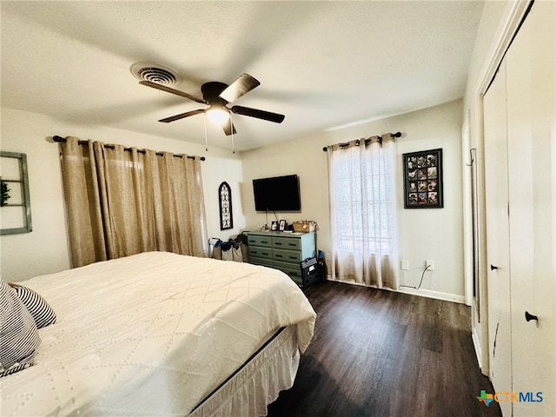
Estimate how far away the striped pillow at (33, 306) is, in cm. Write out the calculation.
Endpoints: (11, 283), (41, 328)
Real span ≈ 28.1 cm
Span in the image = √((41 - 11)² + (328 - 283)²) = 54 px
Focal length ≈ 210 px
Distance = focal length × real span / span in the image = 210 × 28.1 / 54 = 109.3 cm
